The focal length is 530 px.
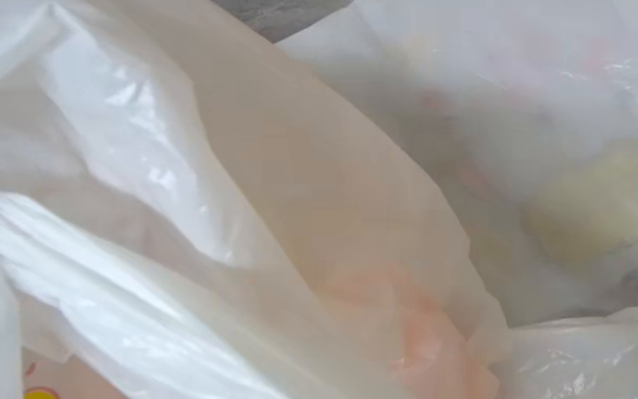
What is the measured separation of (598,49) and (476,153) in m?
0.11

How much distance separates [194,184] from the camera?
11.7cm

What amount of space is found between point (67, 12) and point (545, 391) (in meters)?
0.21

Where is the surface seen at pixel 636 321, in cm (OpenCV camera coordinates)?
(13.8, 5.1, 20.5)

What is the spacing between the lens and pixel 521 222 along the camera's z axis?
0.29 metres

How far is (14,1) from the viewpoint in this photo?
4.96 inches

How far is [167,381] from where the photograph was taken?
0.10 m

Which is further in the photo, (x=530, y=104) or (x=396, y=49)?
(x=396, y=49)

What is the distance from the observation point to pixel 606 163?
0.926ft

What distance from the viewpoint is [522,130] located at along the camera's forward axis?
0.31m

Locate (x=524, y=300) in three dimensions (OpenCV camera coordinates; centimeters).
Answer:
(10.8, 5.0, 26.4)

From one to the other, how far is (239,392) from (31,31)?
77 mm

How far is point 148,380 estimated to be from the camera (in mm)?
107

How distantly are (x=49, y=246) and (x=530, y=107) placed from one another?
10.96 inches

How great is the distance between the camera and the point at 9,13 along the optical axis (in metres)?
0.12

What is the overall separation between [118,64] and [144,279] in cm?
4.2

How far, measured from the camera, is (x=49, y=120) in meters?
0.13

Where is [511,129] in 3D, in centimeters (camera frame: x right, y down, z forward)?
(12.0, -4.1, 31.5)

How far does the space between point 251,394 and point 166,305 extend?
0.02 m
